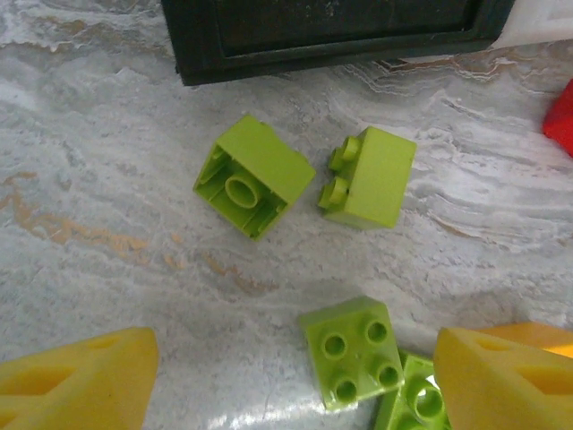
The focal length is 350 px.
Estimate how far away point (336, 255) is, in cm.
14.8
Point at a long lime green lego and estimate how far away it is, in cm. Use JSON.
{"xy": [252, 178], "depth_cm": 11.8}
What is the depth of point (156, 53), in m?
0.14
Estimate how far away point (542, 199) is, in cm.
16.6
